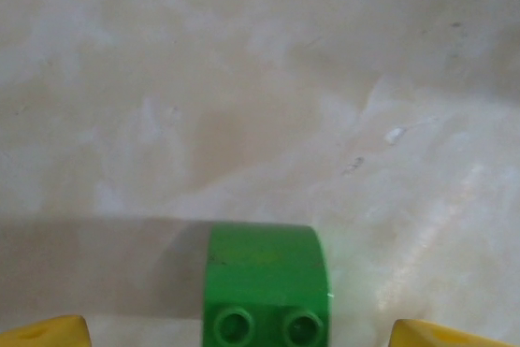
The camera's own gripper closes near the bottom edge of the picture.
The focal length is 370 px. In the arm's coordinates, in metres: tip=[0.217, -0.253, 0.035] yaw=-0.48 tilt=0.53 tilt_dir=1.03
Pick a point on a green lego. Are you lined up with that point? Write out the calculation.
Green lego: at (265, 274)
Going straight down, the gripper lands at: (239, 336)
Offset right in the image ≈ 0.006 m
Offset up in the image ≈ 0.017 m
Image right, in the arm's axes = (cos(yaw), sin(yaw)) = (cos(-0.48), sin(-0.48)) = (0.887, -0.462)
Image up, in the arm's axes = (-sin(yaw), cos(yaw)) = (0.462, 0.887)
Move = offset right * image right + offset up * image up = 0.006 * (0.887, -0.462) + 0.017 * (0.462, 0.887) = (0.013, 0.012) m
New position = tip + move = (0.217, -0.253) + (0.013, 0.012) = (0.230, -0.241) m
Distance to move = sqrt(0.013^2 + 0.012^2) = 0.018 m
Lined up (within 0.02 m)? 0.018 < 0.02, so yes
